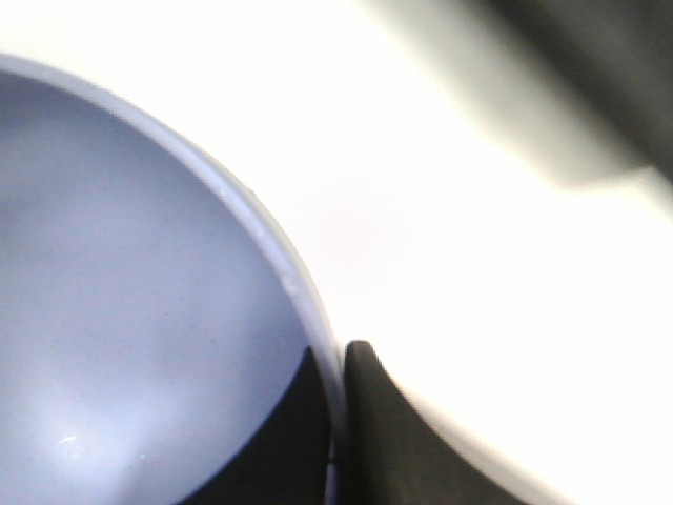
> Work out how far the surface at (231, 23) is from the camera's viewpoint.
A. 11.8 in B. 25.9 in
A.
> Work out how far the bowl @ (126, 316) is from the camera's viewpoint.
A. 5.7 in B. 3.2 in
A.
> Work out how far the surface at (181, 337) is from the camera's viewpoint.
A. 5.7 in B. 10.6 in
A.
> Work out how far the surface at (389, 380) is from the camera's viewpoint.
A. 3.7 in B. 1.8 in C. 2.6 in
A.
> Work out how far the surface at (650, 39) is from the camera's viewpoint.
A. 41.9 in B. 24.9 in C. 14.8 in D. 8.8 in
D.
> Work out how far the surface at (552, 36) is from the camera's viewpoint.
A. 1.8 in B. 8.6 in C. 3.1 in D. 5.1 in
B.
